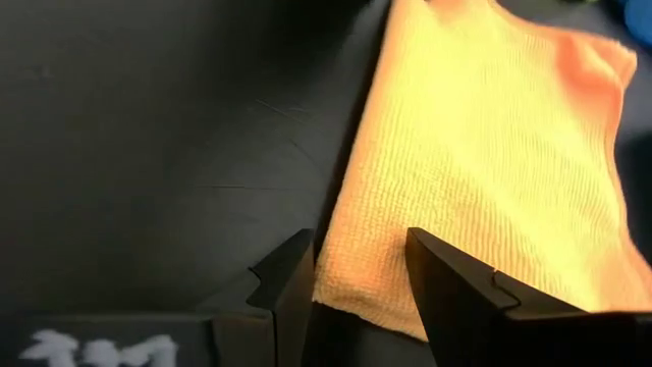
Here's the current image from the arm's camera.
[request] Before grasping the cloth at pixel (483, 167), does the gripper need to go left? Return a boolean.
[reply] false
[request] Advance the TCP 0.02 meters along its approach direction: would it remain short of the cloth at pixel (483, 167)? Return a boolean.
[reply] true
